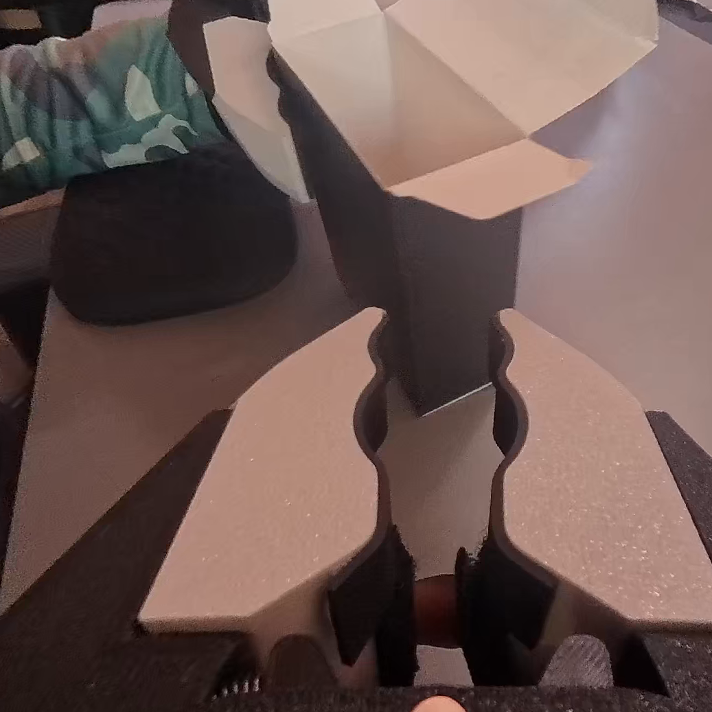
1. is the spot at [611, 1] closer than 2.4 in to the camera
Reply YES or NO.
NO.
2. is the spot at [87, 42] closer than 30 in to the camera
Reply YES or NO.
YES.
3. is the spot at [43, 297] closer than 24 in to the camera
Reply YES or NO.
YES.
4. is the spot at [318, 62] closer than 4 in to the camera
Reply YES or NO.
NO.
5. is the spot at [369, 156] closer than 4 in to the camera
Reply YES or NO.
NO.
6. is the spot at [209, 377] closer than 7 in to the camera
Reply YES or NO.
NO.
